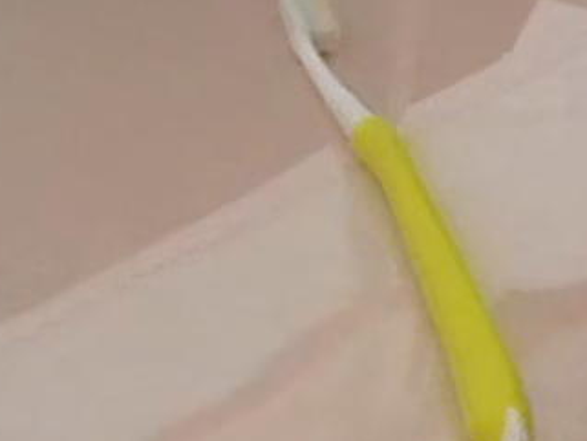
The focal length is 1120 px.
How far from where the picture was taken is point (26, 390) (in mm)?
254

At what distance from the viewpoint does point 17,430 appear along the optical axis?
0.246m

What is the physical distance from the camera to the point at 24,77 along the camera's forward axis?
33.6cm

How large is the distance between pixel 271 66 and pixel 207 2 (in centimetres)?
4.5

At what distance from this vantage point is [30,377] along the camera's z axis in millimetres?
256

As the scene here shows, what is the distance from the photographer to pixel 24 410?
250 mm

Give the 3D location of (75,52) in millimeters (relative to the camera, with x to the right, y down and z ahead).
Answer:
(-68, -52, 345)

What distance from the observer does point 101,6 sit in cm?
36.4

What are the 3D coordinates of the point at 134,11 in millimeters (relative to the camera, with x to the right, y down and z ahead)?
(-52, -69, 365)

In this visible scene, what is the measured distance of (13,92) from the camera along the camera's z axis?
1.082 feet

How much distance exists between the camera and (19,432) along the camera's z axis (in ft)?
0.806

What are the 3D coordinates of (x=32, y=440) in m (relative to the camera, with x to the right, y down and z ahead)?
(-0.057, 0.048, 0.245)

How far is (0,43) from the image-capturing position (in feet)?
1.151
